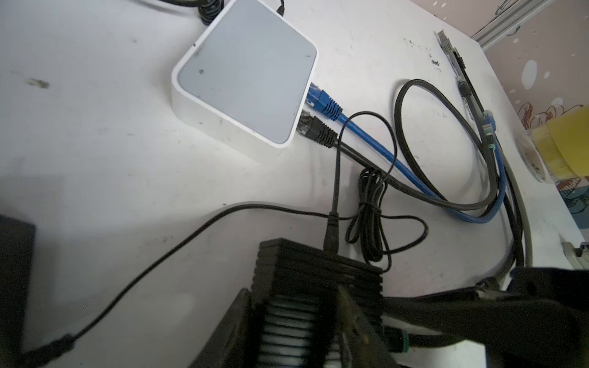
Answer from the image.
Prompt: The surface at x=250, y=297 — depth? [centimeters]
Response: 9.3 centimeters.

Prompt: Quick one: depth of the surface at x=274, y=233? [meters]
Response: 0.123 meters.

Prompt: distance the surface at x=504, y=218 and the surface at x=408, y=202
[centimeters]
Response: 20.4 centimeters.

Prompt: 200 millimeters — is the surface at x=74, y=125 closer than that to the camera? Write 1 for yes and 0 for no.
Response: 1

